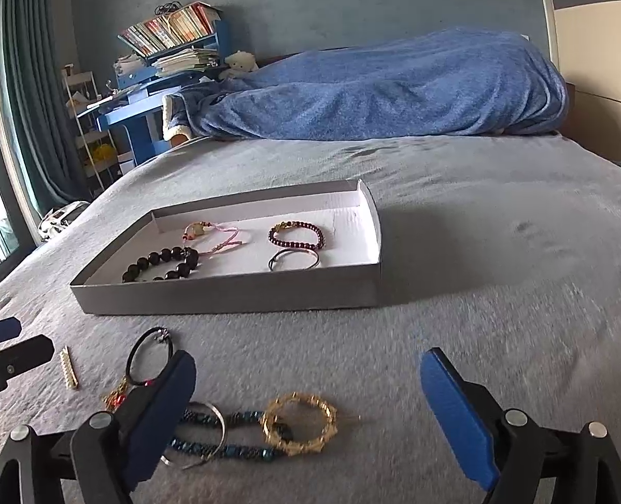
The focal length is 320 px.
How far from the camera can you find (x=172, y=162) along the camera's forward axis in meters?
0.806

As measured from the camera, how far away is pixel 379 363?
182mm

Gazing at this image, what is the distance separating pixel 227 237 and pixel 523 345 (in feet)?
1.051

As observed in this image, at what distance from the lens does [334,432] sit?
0.466 feet

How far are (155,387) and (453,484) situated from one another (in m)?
0.133

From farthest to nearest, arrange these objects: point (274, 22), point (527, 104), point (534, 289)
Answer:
point (274, 22) → point (527, 104) → point (534, 289)

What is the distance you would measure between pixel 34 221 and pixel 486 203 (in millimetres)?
2289

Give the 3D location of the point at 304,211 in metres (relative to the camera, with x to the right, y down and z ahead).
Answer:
(-0.008, -0.050, 0.393)

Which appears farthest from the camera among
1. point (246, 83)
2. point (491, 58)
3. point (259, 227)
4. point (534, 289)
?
point (246, 83)

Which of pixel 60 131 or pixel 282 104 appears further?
pixel 60 131

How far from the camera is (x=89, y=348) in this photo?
223 mm

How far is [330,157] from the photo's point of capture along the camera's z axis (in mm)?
633

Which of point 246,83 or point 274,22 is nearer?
point 246,83

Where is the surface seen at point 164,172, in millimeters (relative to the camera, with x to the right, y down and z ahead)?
(-377, -211, 752)

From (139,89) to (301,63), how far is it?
876 millimetres

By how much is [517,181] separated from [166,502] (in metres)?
0.579

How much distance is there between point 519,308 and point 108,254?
412mm

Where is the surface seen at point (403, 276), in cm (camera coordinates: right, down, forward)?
(7.8, 2.0, 25.9)

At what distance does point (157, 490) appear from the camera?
0.116 metres

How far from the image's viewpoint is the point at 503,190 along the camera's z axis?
0.405 m

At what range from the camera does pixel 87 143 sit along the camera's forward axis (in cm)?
173.9

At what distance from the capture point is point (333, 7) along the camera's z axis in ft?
4.528
